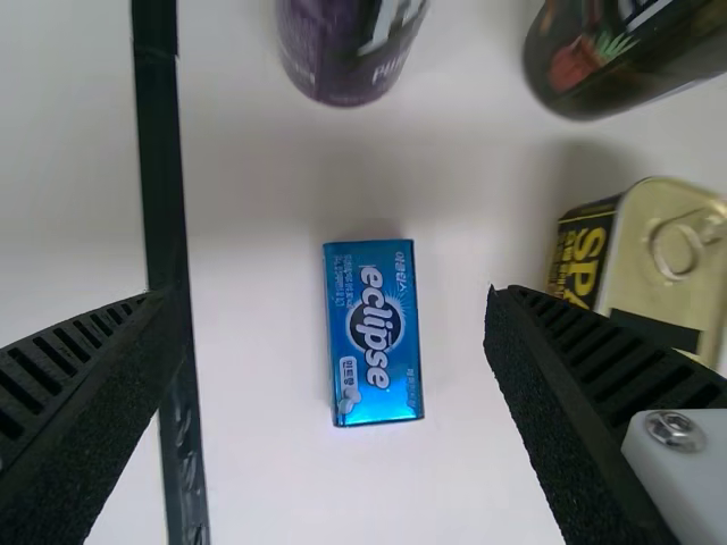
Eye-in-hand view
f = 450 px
| the spot at pixel <31, 284> camera range (centimetres) | 19 |
| camera depth of the blue box at pixel <376, 330> (centimetres) | 18 |
| distance from camera to the spot at pixel <454, 252> (centimetres) | 21 |
| farther target (the spot at pixel <301, 242>, the spot at pixel <576, 366>) | spot at pixel <301, 242> |
| the spot at pixel <315, 315> distance to camera (centimetres) | 20 |
| the spot at pixel <576, 366> to the spot at pixel <309, 346> straight line (centimetres) | 14 |
